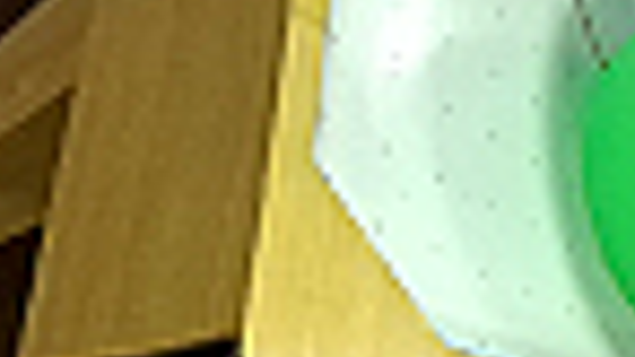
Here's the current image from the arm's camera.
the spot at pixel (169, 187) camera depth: 23.5 cm
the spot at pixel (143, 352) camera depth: 21.3 cm
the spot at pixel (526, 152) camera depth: 30.5 cm
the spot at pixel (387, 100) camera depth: 26.1 cm
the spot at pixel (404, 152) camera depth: 26.1 cm
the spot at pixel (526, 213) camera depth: 29.6 cm
